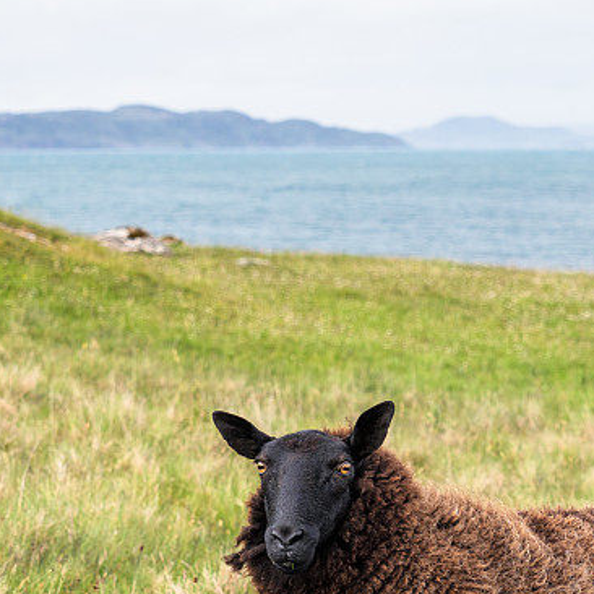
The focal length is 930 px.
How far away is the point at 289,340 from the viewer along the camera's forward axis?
2028cm

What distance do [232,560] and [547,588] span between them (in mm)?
1396

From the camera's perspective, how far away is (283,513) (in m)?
3.86

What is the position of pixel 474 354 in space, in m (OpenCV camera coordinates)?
(4.01, 1.31, 20.64)

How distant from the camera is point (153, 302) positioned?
2259cm

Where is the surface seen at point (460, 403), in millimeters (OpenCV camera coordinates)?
(2690, 1759, 15086)

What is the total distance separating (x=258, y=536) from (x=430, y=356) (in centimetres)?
1603

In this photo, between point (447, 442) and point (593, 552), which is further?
point (447, 442)

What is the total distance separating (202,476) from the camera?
31.9ft

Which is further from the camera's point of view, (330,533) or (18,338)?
(18,338)

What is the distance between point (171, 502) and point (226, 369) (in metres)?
7.25

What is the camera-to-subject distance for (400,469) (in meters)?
4.28

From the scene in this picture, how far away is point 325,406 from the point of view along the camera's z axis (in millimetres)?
13932

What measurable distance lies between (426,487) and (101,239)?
34551mm

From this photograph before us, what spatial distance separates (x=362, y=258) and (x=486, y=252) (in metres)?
26.1

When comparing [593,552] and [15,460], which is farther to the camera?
[15,460]

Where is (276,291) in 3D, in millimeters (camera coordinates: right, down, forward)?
(-593, -150, 29865)

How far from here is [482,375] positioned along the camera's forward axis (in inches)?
712

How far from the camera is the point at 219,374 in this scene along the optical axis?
52.0ft

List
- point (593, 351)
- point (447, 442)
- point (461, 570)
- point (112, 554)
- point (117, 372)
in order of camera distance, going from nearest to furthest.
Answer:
point (461, 570), point (112, 554), point (447, 442), point (117, 372), point (593, 351)

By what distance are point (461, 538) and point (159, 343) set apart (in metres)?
14.3

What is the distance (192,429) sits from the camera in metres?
11.8

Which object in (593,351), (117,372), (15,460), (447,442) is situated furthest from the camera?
(593,351)
